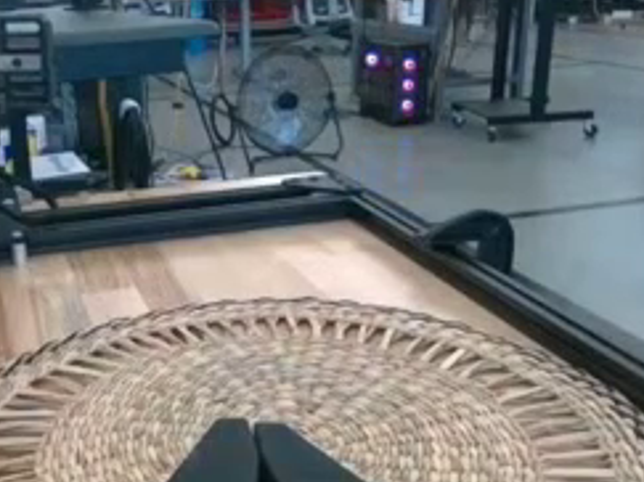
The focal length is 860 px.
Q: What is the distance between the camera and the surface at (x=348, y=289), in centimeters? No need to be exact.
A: Depth: 67 centimeters.
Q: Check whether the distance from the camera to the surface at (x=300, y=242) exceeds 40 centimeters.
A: Yes
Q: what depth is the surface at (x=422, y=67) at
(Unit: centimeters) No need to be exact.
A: Roughly 531 centimeters from the viewpoint.
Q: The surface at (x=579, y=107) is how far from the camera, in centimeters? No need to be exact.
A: Roughly 574 centimeters.
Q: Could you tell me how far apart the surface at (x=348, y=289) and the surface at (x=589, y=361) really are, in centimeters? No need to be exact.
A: It comes to 19 centimeters.
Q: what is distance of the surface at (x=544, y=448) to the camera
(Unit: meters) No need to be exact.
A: Somewhere near 0.45 meters.
